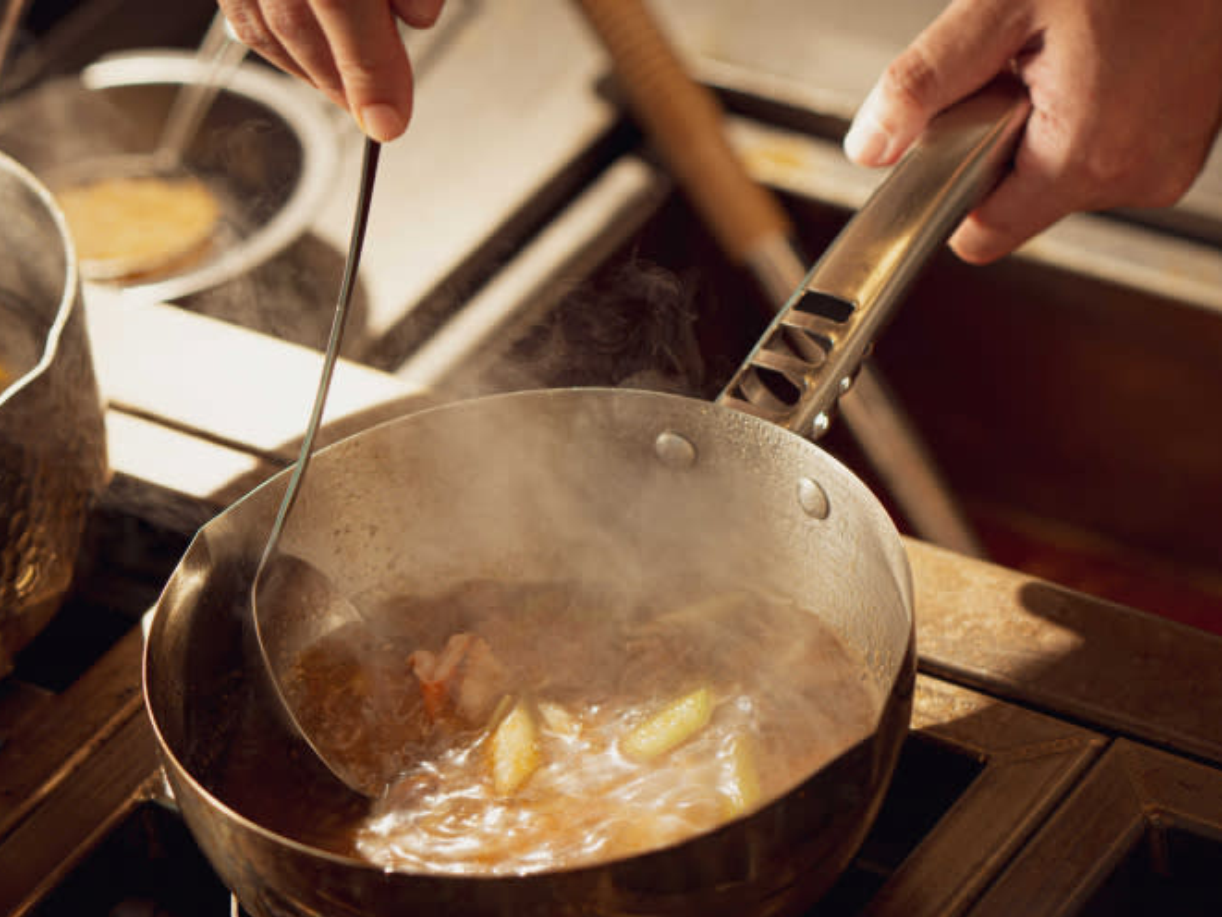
What is the maximum extent of the pot rim seen at (529,875)? Answer: About 17.4 cm.
What width must the gripper clear to close on the pale vegetable piece seen at (513,749)? Answer: Roughly 1.4 cm.
Planning a pinch grasp on the metal pan handle seen at (877,263): how wide is it? Answer: I'd say 2.4 cm.
The metal pan handle seen at (877,263) and the pot rim seen at (529,875): which of them is farther from the lens? Answer: Probably the metal pan handle.
